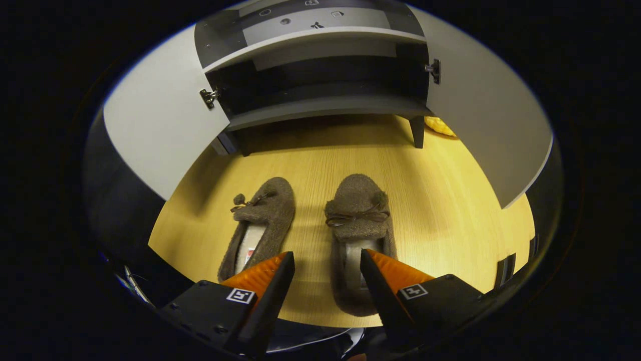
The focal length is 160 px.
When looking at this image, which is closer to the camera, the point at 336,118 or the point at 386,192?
the point at 386,192

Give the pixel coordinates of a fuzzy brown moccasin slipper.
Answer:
(356,211)

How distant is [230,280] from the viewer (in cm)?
8.3

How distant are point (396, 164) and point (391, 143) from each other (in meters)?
0.09

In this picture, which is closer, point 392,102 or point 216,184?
point 392,102

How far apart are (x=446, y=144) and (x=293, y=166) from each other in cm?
44.5

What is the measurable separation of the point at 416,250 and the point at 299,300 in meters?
0.21

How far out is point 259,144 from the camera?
489 millimetres

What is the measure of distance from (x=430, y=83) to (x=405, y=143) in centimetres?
20.2

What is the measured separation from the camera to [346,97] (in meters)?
0.32

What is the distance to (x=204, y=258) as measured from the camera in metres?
0.26

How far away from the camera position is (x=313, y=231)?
27.0 cm

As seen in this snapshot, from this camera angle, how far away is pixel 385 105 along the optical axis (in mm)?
272

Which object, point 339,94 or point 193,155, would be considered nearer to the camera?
point 193,155

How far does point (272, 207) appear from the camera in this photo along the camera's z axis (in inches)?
9.50

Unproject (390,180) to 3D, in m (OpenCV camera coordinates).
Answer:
(0.140, -0.009, 0.307)

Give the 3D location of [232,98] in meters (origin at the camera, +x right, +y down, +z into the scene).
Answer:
(-0.249, -0.273, 0.335)

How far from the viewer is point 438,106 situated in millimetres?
200
